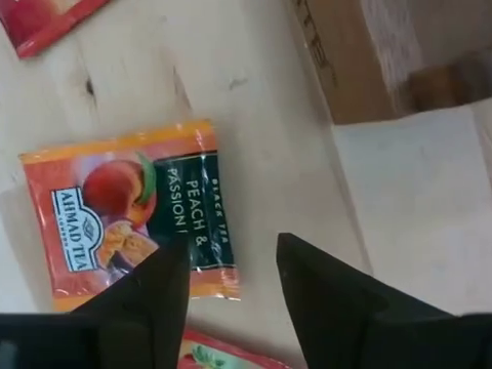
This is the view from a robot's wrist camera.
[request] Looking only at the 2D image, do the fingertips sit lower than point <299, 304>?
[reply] no
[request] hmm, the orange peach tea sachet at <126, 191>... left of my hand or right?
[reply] left
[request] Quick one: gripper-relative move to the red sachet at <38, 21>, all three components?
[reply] left: 71 millimetres, up: 70 millimetres, forward: 39 millimetres
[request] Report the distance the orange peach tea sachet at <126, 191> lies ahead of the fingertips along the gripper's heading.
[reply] around 20 millimetres
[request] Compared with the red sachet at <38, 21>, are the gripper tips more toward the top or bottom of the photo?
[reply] bottom
